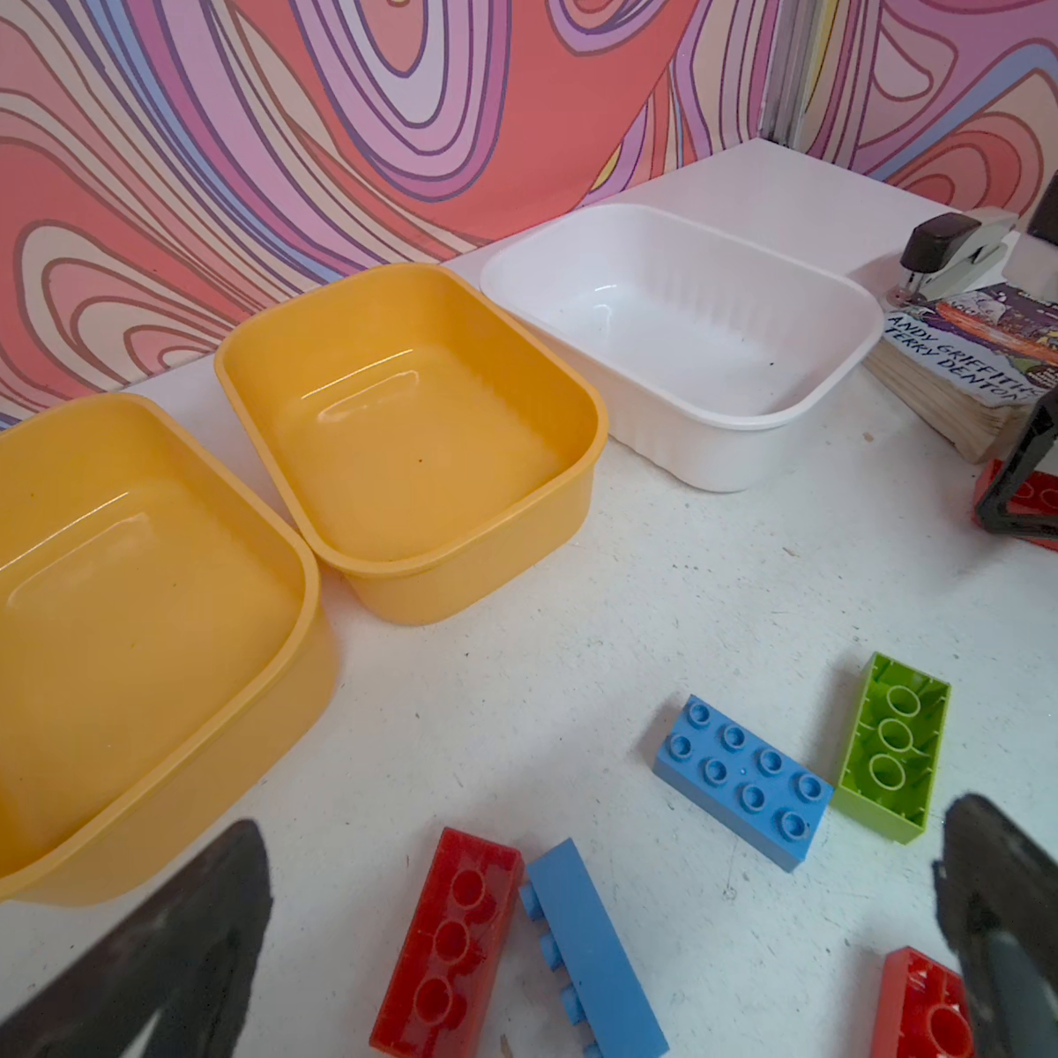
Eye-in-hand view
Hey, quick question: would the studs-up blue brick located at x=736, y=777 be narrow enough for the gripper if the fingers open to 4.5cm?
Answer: Yes
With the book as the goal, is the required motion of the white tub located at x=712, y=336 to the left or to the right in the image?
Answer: Right
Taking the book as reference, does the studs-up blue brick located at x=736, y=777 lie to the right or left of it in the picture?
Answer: Left
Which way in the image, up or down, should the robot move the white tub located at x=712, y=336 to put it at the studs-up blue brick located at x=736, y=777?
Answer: Down
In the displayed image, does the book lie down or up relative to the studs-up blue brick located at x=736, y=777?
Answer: Up
